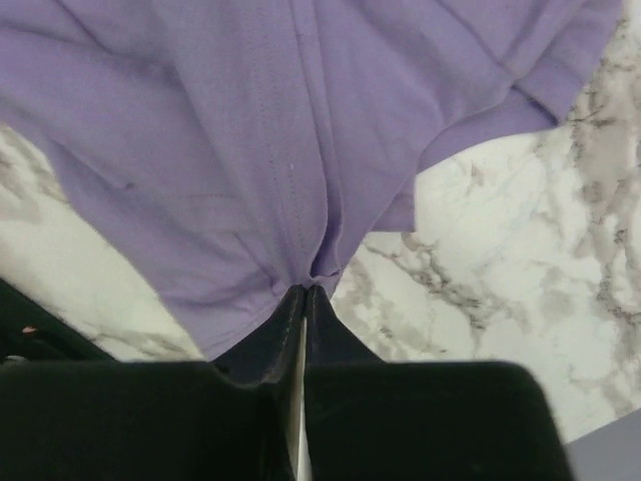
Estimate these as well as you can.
If you want to line up with the cloth at pixel (234,140), is it a left or a right move? left
How far to go forward till I'm level with the cloth at pixel (234,140)? In cm, please. Leave out the unit. 6.3
